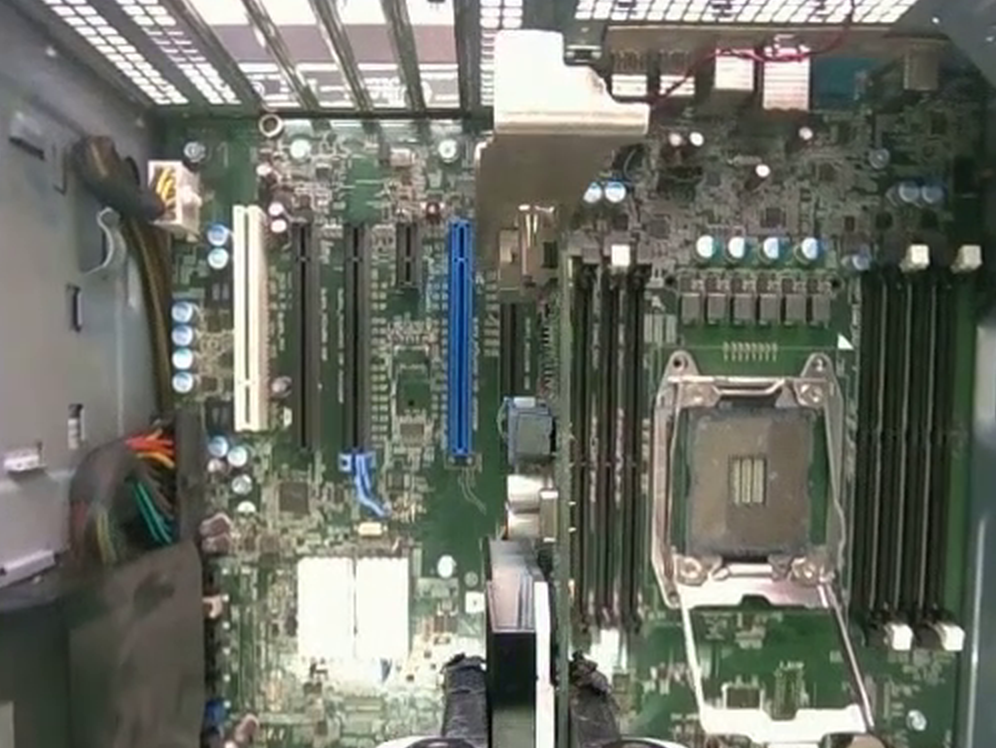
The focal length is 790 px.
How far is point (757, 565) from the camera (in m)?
0.315
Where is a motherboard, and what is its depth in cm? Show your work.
Position in the image: (731, 377)
Endpoints: (204, 414), (967, 433)
Span in the image = sqrt((967 - 204)^2 + (433 - 414)^2) = 763 px
Actual span: about 30.6 cm
Distance = focal length * actual span / span in the image = 790 * 30.6 / 763 = 31.7 cm
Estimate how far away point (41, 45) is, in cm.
23.3
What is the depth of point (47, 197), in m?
0.239
